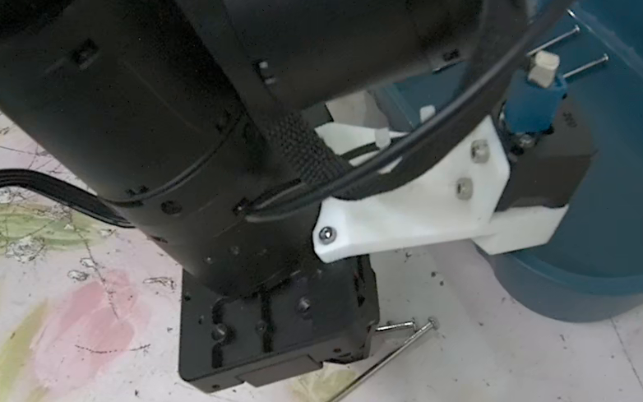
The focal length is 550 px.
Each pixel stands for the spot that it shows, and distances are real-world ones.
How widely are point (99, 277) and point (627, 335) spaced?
0.961 ft

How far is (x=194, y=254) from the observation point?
16.9 cm

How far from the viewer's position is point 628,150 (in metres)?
0.309

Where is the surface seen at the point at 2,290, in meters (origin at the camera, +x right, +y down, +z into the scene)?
(-0.203, 0.054, 0.347)

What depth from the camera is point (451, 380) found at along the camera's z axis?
26.4 centimetres

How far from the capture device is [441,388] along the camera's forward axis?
263 mm

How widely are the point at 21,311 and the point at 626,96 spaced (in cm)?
38.0

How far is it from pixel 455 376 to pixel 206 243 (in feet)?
0.513

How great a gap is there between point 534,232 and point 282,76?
0.117 metres

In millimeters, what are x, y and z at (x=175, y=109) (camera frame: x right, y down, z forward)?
(-34, -19, 132)

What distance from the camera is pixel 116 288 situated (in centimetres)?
33.0

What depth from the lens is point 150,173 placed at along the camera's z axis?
0.460 feet

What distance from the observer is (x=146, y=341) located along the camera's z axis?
0.308 m

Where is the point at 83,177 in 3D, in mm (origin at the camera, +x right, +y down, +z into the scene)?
(-60, -5, 140)

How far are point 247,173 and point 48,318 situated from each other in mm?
236

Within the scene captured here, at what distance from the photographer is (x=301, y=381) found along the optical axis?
0.278 meters

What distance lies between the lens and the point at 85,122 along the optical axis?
0.126 metres
